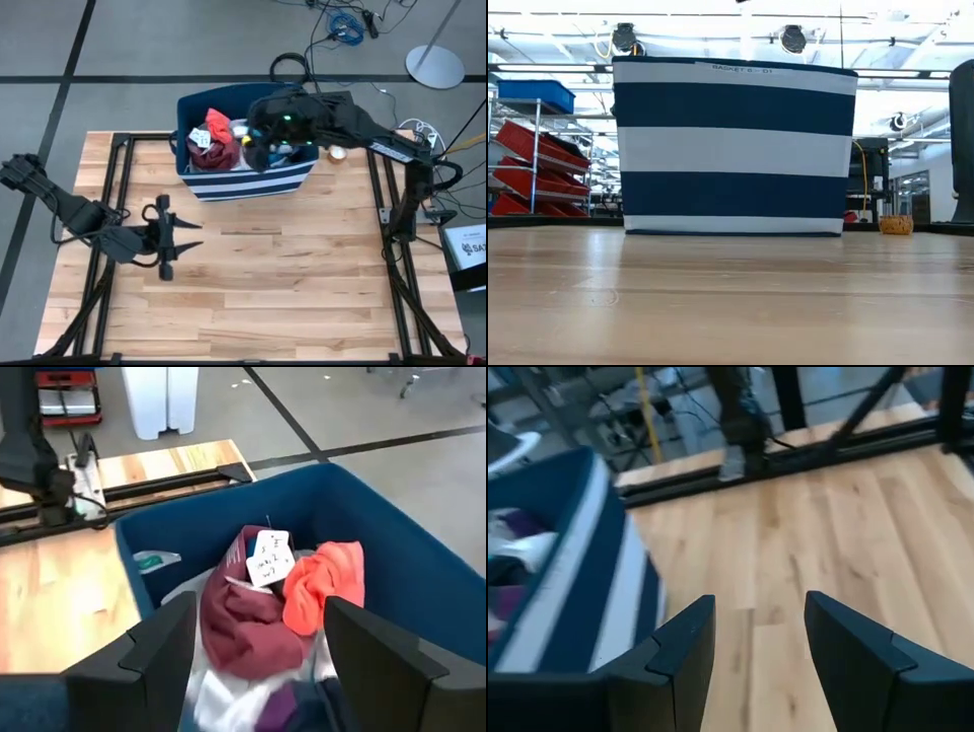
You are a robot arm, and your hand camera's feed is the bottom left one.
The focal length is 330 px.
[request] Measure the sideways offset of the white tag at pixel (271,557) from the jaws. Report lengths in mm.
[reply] right 31
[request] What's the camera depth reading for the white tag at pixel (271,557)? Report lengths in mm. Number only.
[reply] 342
